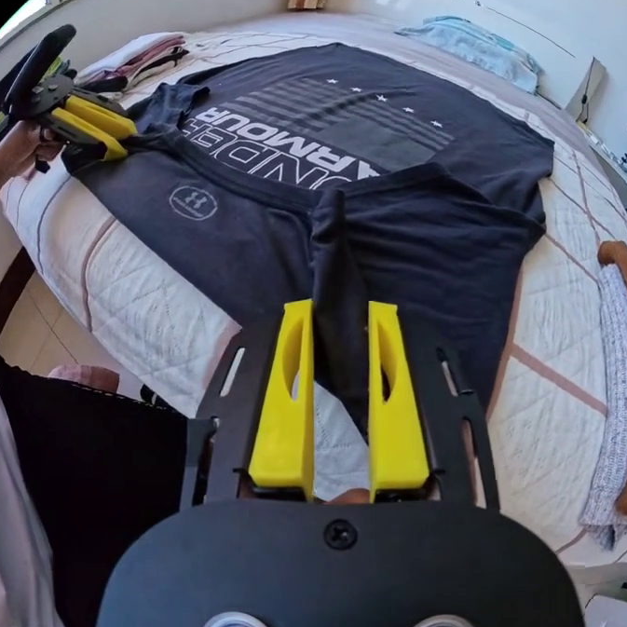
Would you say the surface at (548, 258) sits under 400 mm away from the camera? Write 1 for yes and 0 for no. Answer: 1
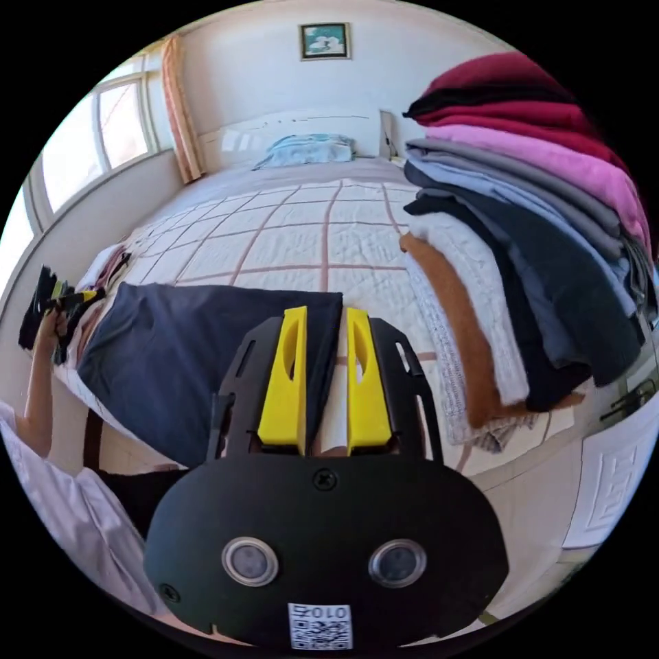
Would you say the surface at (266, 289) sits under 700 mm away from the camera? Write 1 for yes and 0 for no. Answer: 1
